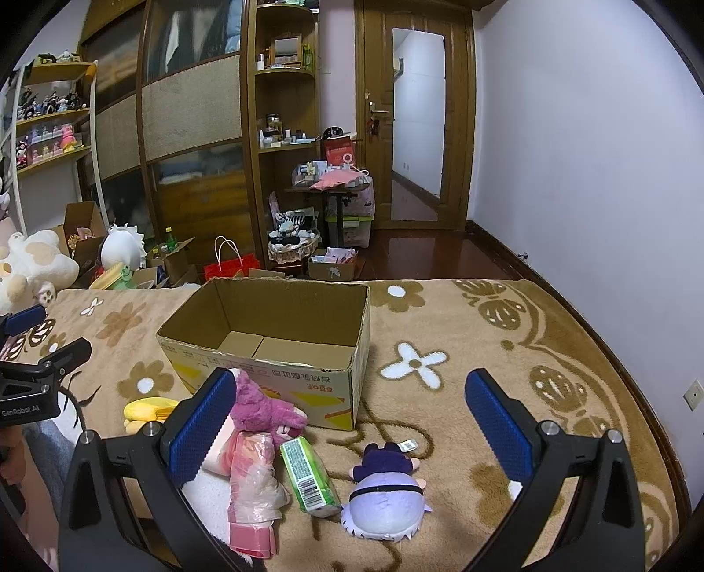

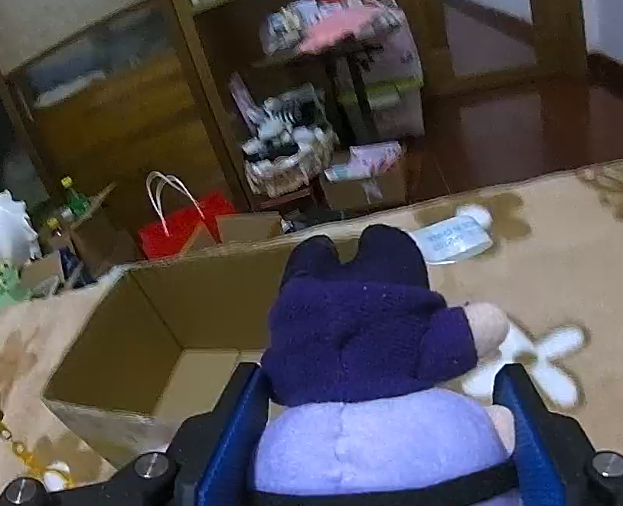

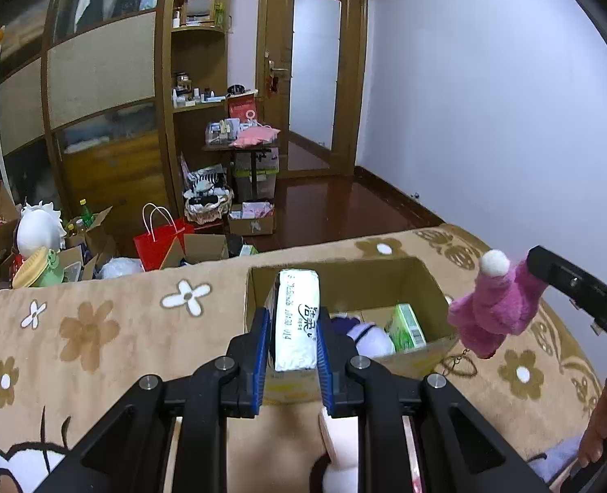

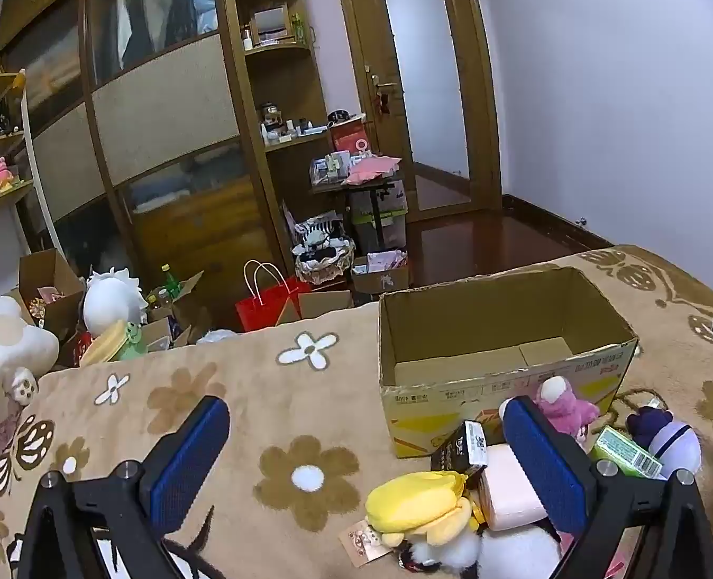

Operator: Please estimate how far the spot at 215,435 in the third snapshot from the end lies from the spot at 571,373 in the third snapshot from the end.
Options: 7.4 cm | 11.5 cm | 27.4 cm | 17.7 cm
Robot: 27.4 cm
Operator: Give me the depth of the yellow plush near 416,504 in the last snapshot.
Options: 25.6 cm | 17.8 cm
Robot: 17.8 cm
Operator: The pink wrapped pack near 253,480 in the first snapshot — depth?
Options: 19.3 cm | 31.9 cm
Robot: 19.3 cm
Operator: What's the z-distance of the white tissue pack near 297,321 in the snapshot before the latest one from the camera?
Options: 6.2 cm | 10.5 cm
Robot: 10.5 cm
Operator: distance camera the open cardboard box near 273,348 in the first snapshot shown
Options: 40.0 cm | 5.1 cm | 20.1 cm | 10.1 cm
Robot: 40.0 cm
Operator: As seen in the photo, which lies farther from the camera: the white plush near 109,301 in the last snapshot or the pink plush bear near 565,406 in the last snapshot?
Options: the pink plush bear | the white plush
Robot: the white plush
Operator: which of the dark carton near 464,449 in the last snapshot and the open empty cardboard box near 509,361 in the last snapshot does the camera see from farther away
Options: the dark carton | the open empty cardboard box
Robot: the open empty cardboard box
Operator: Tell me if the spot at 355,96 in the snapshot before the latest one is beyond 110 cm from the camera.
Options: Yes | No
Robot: Yes
